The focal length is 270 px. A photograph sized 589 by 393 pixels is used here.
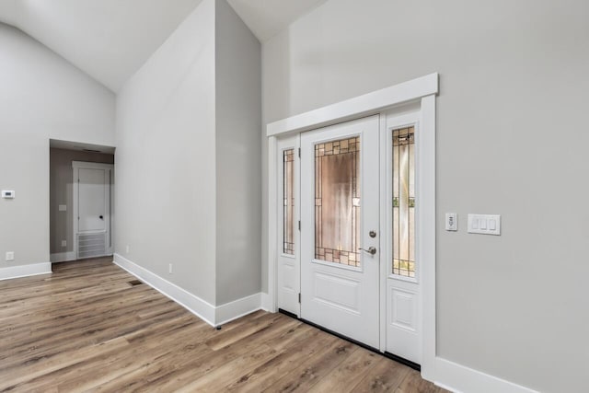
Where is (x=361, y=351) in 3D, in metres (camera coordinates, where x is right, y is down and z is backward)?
(0.59, 1.36, -2.41)

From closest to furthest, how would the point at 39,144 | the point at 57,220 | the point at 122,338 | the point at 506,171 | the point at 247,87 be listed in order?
the point at 506,171 → the point at 122,338 → the point at 247,87 → the point at 39,144 → the point at 57,220

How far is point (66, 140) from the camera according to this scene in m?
5.20

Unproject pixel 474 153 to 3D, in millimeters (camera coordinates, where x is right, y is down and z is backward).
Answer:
(1212, -291, -1848)

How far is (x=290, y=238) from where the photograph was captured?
10.5 ft

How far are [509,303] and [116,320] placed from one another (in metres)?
3.66

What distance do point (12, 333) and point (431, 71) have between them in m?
4.54

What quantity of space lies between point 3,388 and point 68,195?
5148 millimetres

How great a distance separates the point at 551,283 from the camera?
5.21 feet

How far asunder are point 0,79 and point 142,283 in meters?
4.12

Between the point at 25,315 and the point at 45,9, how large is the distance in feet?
14.0

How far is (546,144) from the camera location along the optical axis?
1.61m

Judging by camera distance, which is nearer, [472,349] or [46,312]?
[472,349]

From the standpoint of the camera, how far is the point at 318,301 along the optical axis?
2861mm

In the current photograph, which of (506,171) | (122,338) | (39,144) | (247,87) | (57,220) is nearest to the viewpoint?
(506,171)

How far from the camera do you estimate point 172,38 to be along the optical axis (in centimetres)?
382

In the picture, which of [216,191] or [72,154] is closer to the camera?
[216,191]

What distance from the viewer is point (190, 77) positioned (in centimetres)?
338

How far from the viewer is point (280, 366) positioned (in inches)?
87.2

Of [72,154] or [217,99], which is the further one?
[72,154]

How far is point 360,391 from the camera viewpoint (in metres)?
1.93

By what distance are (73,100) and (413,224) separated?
6356 mm

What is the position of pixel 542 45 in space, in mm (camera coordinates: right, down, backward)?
(1465, -891, -1620)
